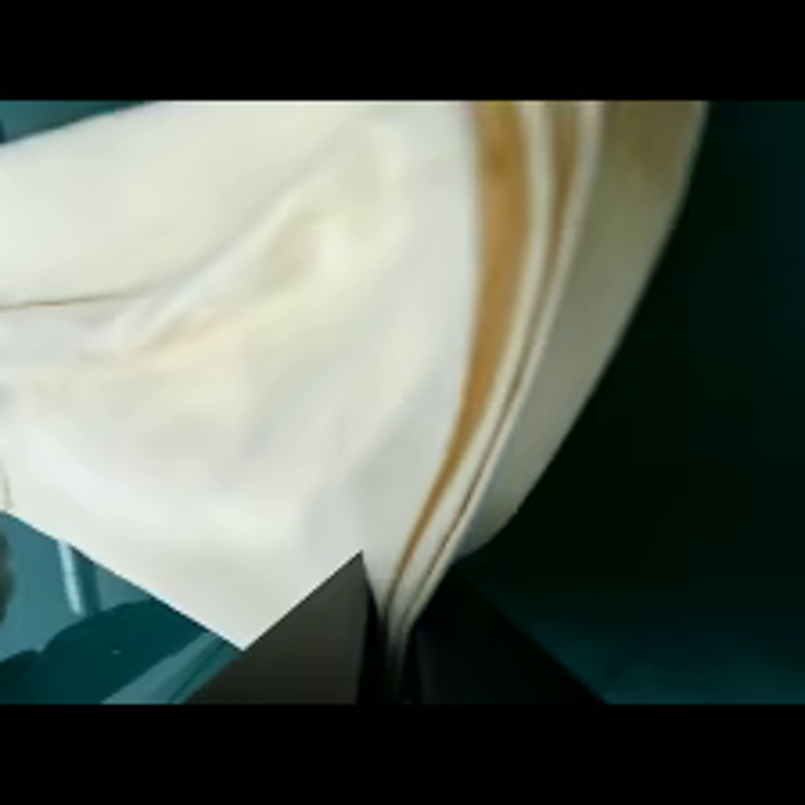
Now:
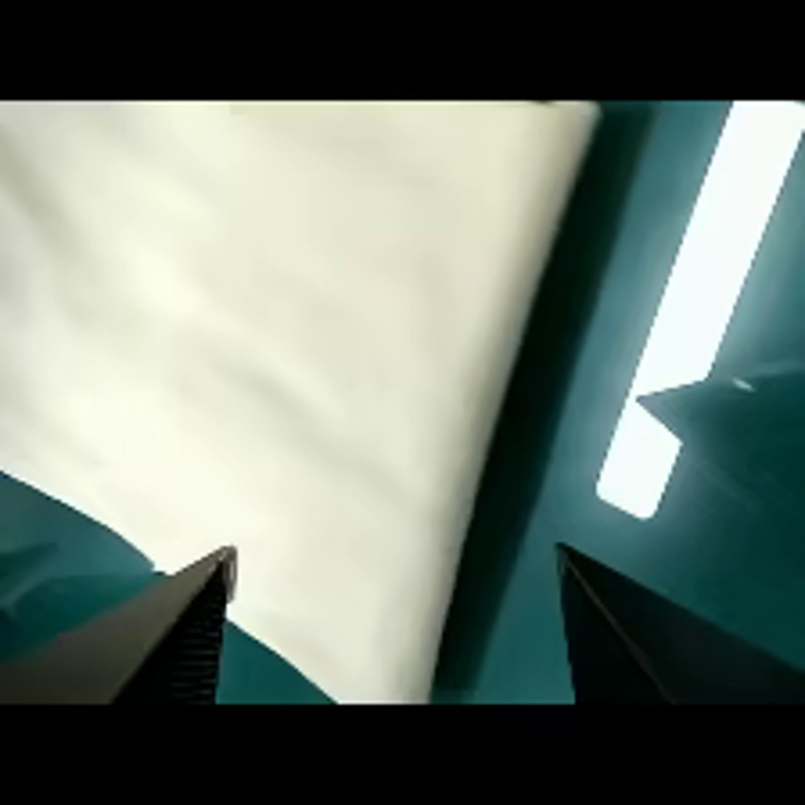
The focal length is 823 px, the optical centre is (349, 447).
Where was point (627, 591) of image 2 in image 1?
on the gripper
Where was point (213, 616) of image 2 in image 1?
on the gripper
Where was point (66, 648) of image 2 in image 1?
on the gripper
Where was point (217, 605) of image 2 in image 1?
on the gripper
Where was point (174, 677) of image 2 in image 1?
on the gripper
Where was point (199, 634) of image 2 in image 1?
on the gripper
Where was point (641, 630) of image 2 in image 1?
on the gripper
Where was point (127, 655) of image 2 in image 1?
on the gripper
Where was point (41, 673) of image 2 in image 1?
on the gripper
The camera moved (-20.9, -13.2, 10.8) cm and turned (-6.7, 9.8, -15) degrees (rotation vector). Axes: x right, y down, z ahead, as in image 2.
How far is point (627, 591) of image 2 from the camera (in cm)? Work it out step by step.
In image 1: it moves with the camera, so can't triangulate
Depth ≈ 14.7 cm
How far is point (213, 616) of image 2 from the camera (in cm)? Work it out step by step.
In image 1: it moves with the camera, so can't triangulate
Depth ≈ 15.3 cm
